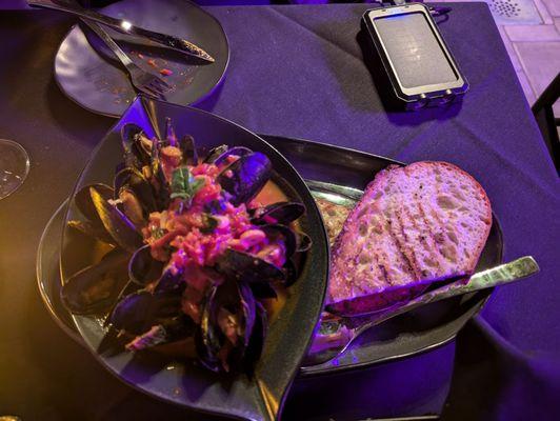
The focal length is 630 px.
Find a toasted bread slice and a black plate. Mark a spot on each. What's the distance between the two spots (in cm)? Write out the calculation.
Toasted bread slice: at (407, 235), depth ~ 52.5 cm
Black plate: at (392, 331), depth ~ 48.5 cm
Difference across the image ~ 7.5 cm
Depth difference = 52.5 - 48.5 = 4.0 cm
Total distance = sqrt(difference across the image**2 + depth difference**2) = sqrt(7.5**2 + 4.0**2) = 8.5 cm
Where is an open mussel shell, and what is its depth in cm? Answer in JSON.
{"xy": [231, 316], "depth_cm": 38.7}
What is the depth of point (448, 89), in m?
0.621
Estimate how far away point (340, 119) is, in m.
0.636
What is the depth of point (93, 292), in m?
0.400
